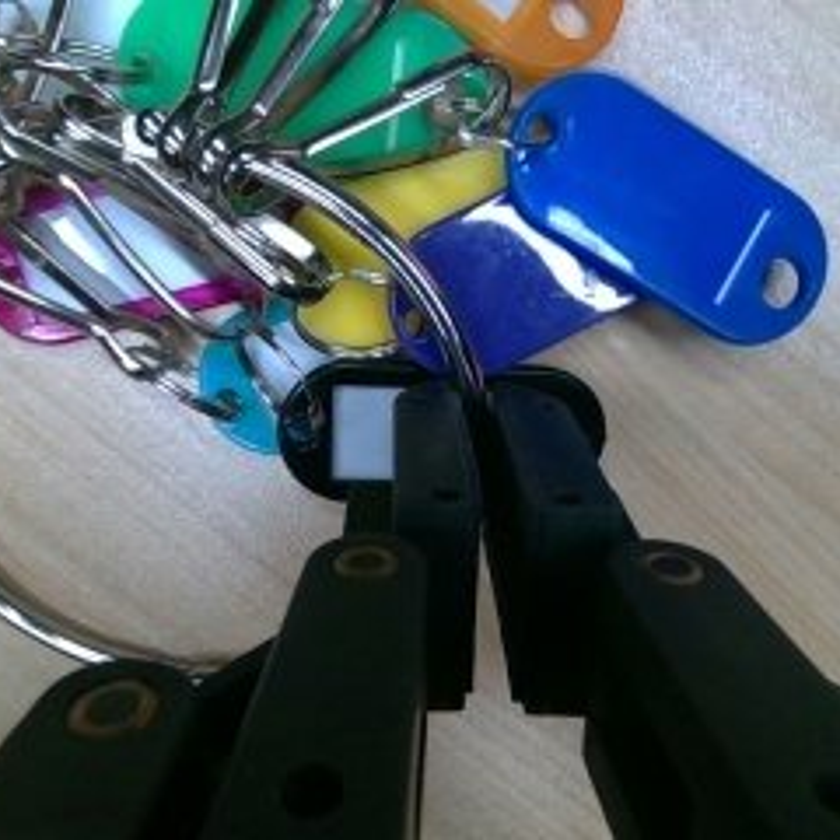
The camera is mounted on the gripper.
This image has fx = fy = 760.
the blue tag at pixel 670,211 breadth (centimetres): 2.1
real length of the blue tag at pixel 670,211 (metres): 0.048
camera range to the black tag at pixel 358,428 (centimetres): 9.2
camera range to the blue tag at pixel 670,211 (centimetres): 10.1
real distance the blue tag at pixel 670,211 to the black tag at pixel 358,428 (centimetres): 5.1
